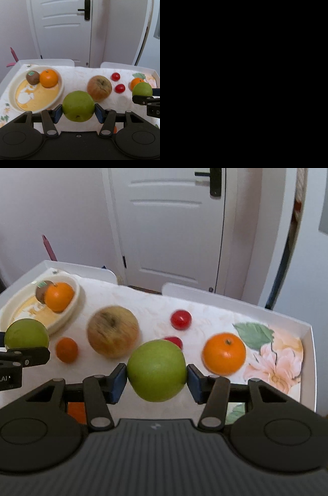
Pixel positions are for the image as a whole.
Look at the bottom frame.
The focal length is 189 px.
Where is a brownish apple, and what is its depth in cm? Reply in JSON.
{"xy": [113, 334], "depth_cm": 22.8}
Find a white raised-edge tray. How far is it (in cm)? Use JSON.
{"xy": [308, 329], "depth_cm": 22.9}
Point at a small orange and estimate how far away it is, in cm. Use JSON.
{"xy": [66, 350], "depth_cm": 24.7}
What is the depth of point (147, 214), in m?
1.103
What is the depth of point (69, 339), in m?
0.259
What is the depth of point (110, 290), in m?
0.374
